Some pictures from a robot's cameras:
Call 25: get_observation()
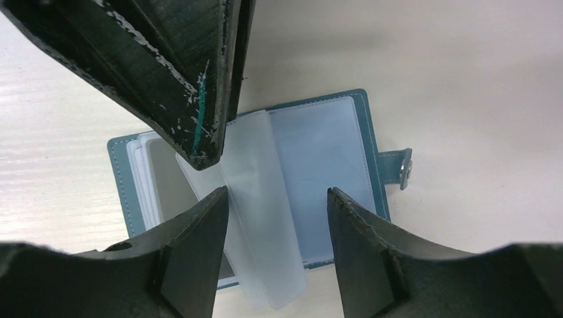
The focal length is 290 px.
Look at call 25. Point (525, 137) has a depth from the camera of 19.2 centimetres.
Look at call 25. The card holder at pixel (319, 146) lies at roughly 18.0 centimetres from the camera.
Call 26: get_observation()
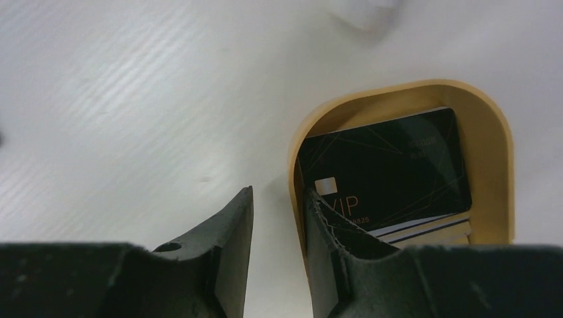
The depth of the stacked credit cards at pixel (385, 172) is 16.1 centimetres.
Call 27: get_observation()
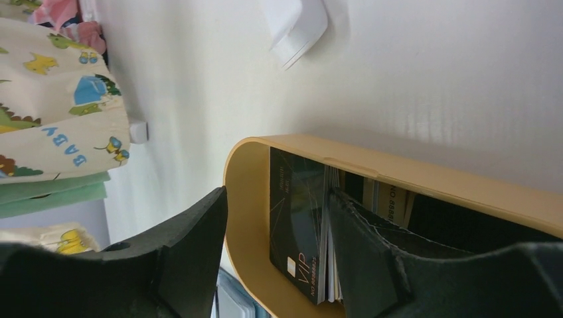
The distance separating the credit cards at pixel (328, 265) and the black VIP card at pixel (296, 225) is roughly 2.8 centimetres.
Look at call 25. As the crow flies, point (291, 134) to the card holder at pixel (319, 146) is 1.9 centimetres.
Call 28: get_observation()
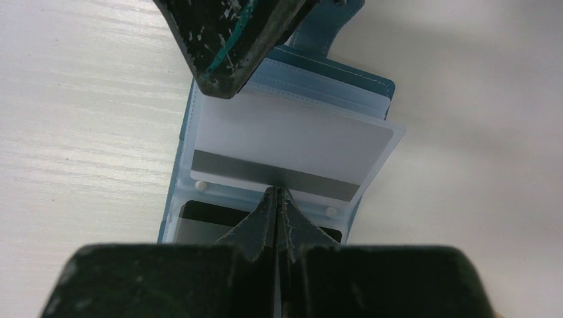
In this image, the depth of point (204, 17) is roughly 7.3 centimetres.
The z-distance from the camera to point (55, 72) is 12.7 centimetres.
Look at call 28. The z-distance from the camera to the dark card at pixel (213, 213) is 14.3 centimetres.
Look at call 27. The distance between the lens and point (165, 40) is 33.4 centimetres.
